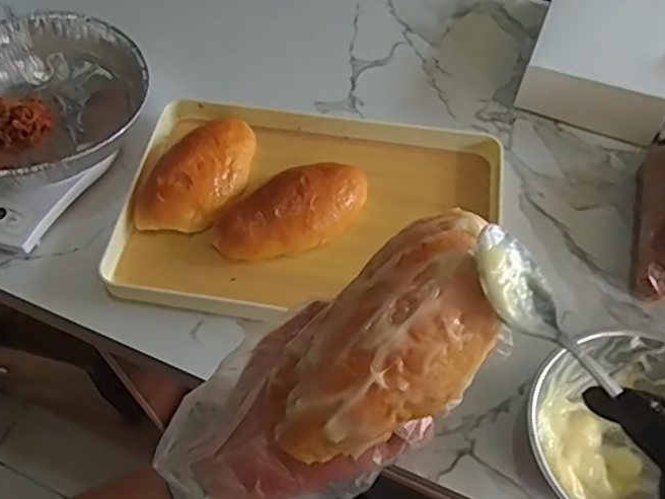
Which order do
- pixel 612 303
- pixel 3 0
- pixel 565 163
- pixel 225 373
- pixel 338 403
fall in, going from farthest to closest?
1. pixel 3 0
2. pixel 565 163
3. pixel 612 303
4. pixel 225 373
5. pixel 338 403

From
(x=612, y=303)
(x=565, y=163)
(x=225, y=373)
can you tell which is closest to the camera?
(x=225, y=373)

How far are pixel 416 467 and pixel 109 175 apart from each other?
41.2cm

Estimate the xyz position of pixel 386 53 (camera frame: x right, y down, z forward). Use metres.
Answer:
(0.063, -0.231, 0.723)

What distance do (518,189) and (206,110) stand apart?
1.094 feet

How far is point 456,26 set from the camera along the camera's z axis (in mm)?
746

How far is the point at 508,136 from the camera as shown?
65.7cm

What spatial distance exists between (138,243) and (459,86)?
392 millimetres

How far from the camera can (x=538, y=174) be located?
627 millimetres

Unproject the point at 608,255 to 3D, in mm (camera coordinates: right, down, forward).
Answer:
(255, 5, 583)

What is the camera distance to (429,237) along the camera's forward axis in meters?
0.313

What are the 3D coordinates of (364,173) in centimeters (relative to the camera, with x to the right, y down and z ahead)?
(3.1, -7.3, 59.4)

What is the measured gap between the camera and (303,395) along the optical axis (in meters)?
0.291

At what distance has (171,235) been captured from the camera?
57.6 centimetres

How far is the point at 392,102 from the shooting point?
2.233ft

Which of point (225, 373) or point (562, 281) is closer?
point (225, 373)

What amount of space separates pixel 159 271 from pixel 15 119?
0.208 metres

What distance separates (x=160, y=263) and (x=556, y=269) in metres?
0.369

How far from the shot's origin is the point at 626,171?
0.642 meters

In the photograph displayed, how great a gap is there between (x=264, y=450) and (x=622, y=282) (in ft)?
1.312

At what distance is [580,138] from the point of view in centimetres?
65.9

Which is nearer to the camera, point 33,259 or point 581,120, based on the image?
point 33,259

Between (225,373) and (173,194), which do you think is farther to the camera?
(173,194)
